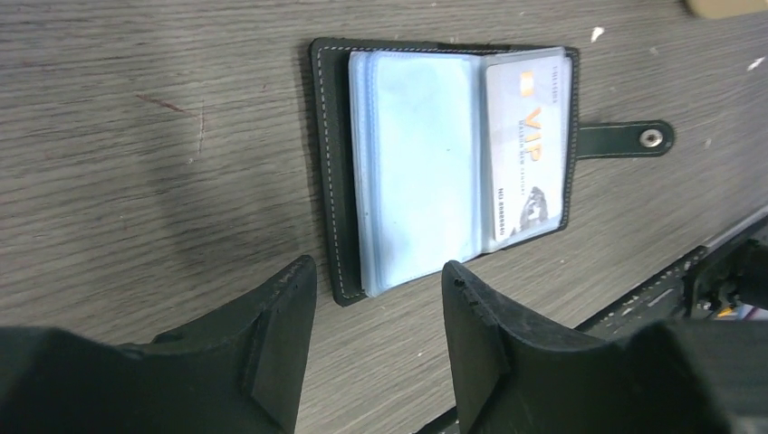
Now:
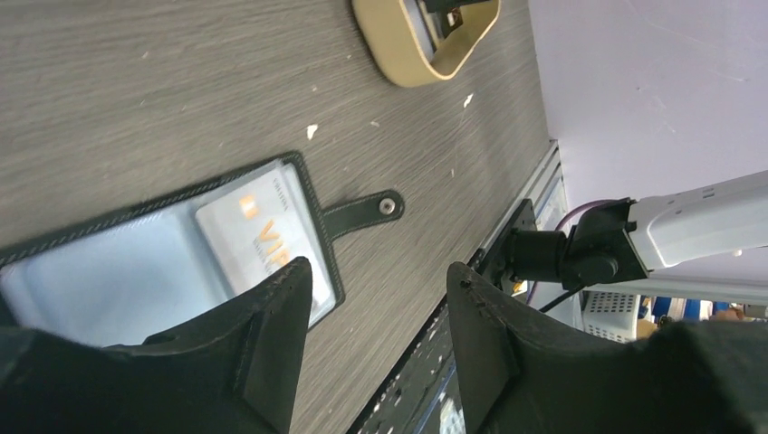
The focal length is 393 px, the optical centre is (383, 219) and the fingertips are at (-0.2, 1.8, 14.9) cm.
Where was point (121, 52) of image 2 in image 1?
out of view
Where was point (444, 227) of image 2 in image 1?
[678, 200]
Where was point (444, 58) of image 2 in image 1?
out of view
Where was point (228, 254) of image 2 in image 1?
[497, 124]
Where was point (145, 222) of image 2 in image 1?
[446, 61]
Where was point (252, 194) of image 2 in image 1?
[533, 72]
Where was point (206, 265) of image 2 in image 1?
[476, 128]
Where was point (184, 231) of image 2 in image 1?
[470, 85]
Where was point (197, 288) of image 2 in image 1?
[465, 145]
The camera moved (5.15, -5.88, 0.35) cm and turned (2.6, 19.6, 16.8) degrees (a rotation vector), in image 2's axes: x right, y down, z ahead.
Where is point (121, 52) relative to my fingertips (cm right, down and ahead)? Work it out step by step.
Same point in image 1: out of view, so can't triangulate
Depth ≈ 16.1 cm
Right of the camera ≈ -10.9 cm
Down from the camera ≈ -6.9 cm
Offset = (right, down, depth) - fingertips = (-10.9, -6.9, 16.1) - (-0.2, 1.8, 14.9) = (-10.7, -8.7, 1.2) cm
If I closed now, would that point be between the fingertips? no
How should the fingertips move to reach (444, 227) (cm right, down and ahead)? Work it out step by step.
Same point in image 1: (678, 200)
Lens distortion: small
Corrected for the turn = (678, 200) rotated by (-2.6, -19.6, -16.8) degrees = (494, 166)
Parallax in y = 166 - 227 = -61 px
Pixels from centre = 166 - 219 = -53 px
Depth = (focal length * move down - pixels from centre * move ahead) / parallax = (393 * (-5.88) - (-53) * 0.35) / (-61) = (-2310.84 - (-18.55)) / (-61) = -2292.29 / (-61) = 37.6 cm
Right of the camera = (x - centre x) * depth / focal length = (444 - 383) * 37.6 / 393 = 5.8 cm
Down from the camera = (y - centre y) * depth / focal length = (227 - 219) * 37.6 / 393 = 0.8 cm
Offset = (right, down, depth) - fingertips = (5.8, 0.8, 37.6) - (-0.2, 1.8, 14.9) = (6.0, -1.0, 22.7) cm
If I closed now, would that point be between the fingertips? no
